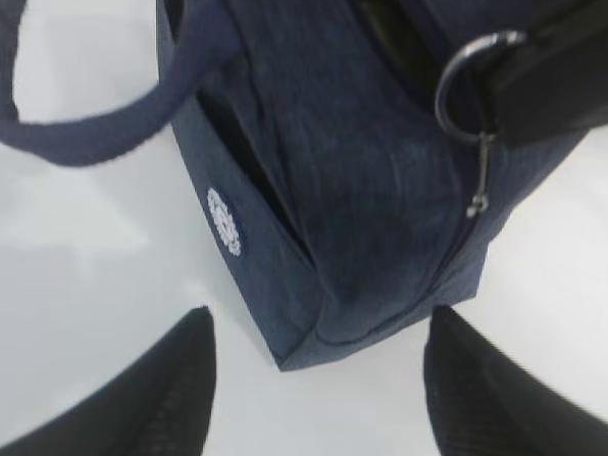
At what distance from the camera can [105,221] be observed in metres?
0.300

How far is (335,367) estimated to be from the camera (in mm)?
267

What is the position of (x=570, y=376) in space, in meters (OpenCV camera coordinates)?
(0.141, 0.079, 0.269)

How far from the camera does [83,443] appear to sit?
69mm

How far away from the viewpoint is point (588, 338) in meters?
0.277

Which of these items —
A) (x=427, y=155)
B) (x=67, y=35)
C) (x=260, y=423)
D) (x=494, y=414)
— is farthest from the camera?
(x=67, y=35)

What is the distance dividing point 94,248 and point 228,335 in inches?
3.71

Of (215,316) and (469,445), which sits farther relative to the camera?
(215,316)

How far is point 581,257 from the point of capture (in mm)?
296

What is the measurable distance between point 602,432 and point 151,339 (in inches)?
9.41

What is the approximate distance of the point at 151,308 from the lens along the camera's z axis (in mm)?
279

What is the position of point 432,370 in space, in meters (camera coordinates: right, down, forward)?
(0.028, 0.031, 0.112)

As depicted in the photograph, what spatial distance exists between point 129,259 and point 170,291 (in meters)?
0.032

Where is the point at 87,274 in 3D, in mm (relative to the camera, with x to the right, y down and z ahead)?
(-122, 26, 287)

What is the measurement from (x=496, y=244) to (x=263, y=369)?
0.153 meters

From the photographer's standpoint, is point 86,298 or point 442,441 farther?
point 86,298

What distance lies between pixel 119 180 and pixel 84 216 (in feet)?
0.099

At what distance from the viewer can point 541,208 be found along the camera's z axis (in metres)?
0.309

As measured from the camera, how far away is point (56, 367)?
0.877 feet

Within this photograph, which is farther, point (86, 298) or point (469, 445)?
point (86, 298)

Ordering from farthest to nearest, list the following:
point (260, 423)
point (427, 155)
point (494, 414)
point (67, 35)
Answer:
point (67, 35), point (260, 423), point (427, 155), point (494, 414)

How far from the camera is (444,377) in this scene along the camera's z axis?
4.08 inches

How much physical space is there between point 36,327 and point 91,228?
0.200ft
